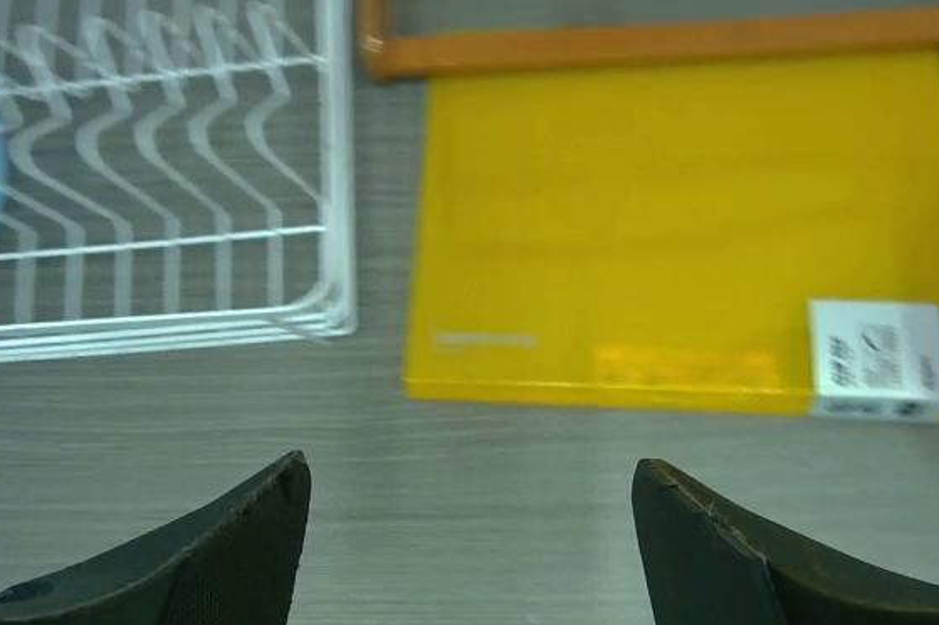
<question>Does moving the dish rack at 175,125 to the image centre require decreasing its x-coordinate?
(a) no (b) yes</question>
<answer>(a) no</answer>
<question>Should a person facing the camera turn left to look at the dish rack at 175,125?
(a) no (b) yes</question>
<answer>(a) no</answer>
